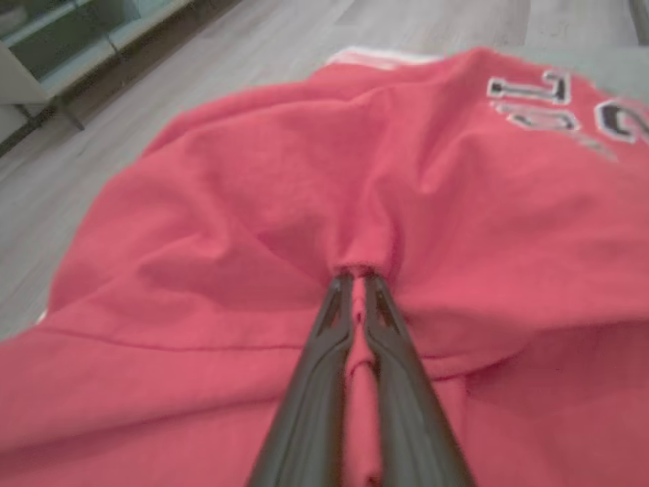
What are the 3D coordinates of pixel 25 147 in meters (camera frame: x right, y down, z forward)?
(-1.200, -0.387, 1.413)

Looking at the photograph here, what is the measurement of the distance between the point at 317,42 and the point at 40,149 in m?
1.149

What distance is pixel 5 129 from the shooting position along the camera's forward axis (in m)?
1.415

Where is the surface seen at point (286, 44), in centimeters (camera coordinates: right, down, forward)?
(-14.9, -79.3, 135.9)

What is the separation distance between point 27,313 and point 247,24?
1.501 m

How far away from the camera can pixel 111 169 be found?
1108 millimetres

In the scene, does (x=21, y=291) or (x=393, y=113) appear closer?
(x=393, y=113)

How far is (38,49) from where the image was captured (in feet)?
4.103

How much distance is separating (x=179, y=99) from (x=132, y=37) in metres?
0.417

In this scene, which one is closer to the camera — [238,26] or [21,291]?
[21,291]

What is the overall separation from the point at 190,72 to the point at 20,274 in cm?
97.9

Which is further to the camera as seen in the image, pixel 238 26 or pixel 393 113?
pixel 238 26

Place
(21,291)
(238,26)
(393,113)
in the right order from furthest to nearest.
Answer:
(238,26)
(21,291)
(393,113)

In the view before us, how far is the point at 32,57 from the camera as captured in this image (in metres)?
1.236

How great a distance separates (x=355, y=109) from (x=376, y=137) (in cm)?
1.6

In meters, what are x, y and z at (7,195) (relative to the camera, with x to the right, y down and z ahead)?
(-1.082, -0.163, 1.199)

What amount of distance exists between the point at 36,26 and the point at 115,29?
283 millimetres

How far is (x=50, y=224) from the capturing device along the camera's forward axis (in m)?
1.013

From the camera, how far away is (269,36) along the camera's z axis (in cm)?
146.2

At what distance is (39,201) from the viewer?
1.112 m

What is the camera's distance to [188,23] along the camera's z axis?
189.5cm

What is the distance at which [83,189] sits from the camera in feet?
3.539

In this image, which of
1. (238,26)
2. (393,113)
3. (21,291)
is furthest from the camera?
(238,26)
